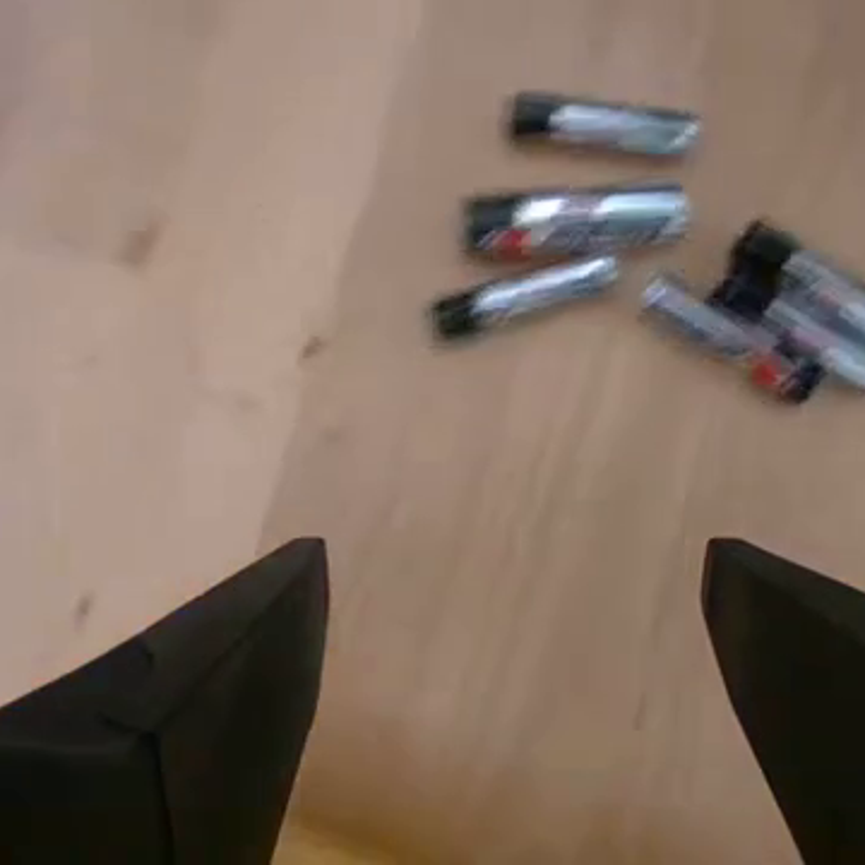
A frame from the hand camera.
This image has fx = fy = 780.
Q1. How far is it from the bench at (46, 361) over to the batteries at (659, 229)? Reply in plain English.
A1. Looks like 0.150 m.

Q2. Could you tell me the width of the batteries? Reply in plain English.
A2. Just about 0.014 m.

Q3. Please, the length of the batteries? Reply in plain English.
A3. It comes to about 0.050 m.

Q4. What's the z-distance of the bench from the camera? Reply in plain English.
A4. The bench sits about 0.190 m away.

